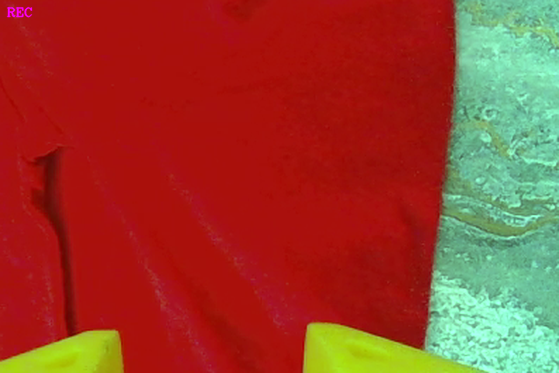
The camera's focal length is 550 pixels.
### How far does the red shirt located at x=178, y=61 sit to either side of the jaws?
1.0 cm to the left

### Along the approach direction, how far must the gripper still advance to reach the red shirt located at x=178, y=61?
Approx. 10.3 cm

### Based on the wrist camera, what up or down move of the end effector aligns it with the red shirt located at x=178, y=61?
2.1 cm up

